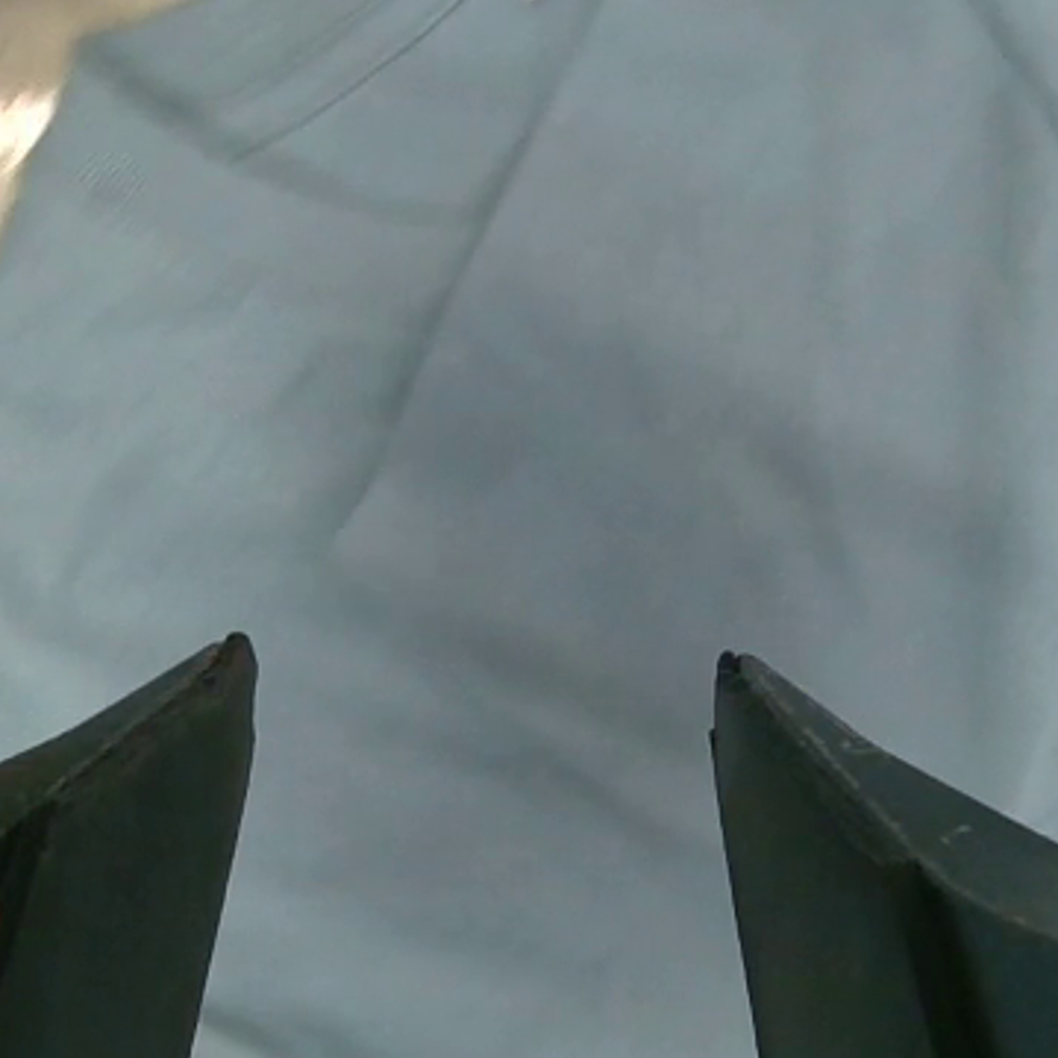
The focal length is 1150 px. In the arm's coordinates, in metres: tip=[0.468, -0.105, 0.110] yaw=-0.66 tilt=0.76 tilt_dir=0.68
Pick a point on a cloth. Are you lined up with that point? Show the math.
Cloth: at (771, 354)
Where the gripper would land, going straight down: (410, 555)
Gap right in the picture ≈ 0.077 m
Gap up in the picture ≈ 0.042 m
Picture right, in the arm's axes = (cos(yaw), sin(yaw)) = (cos(-0.66), sin(-0.66)) = (0.790, -0.613)
Picture up, in the arm's axes = (-sin(yaw), cos(yaw)) = (0.613, 0.790)
Move = gap right × picture right + gap up × picture up = 0.077 × (0.790, -0.613) + 0.042 × (0.613, 0.790) = (0.087, -0.014) m
New position = tip + move = (0.468, -0.105) + (0.087, -0.014) = (0.555, -0.119) m
Distance to move = √(0.087² + (-0.014)²) = 0.088 m
Lined up (within 0.02 m)? 0.088 ≥ 0.02, so no
